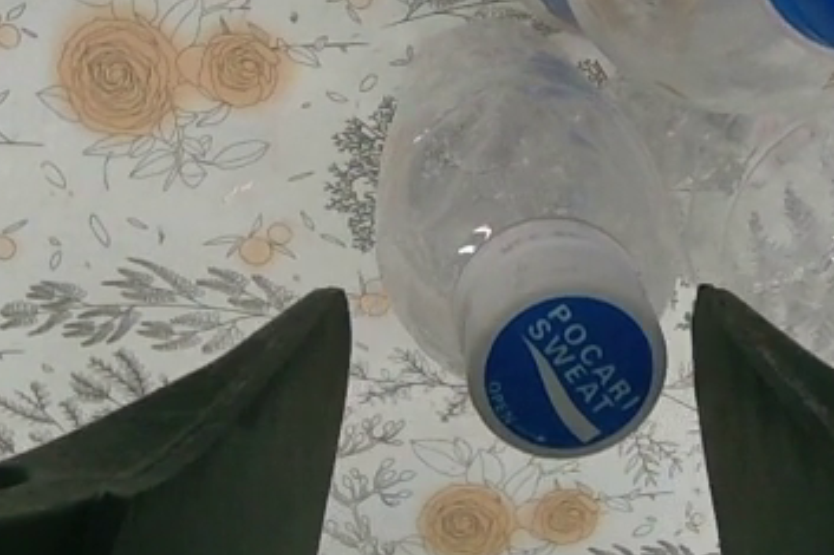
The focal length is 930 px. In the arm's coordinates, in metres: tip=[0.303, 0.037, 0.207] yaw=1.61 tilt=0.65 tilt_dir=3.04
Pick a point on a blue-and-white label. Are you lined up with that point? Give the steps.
Blue-and-white label: pixel (568, 379)
Going straight down, the gripper lands at: (521, 309)
Error right in the picture: about 0.005 m
Error up in the picture: about -0.004 m
Picture right, in the arm's axes = (cos(yaw), sin(yaw)) = (cos(1.61), sin(1.61)) = (-0.039, 0.999)
Picture up, in the arm's axes = (-sin(yaw), cos(yaw)) = (-0.999, -0.039)
Move = error right * picture right + error up * picture up = 0.005 * (-0.039, 0.999) + (-0.004) * (-0.999, -0.039) = (0.004, 0.005) m
Target = tip + move = (0.303, 0.037) + (0.004, 0.005) = (0.307, 0.042) m
Length of the move = sqrt(0.004^2 + 0.005^2) = 0.006 m
Lined up (within 0.02 m)? 0.006 < 0.02, so yes
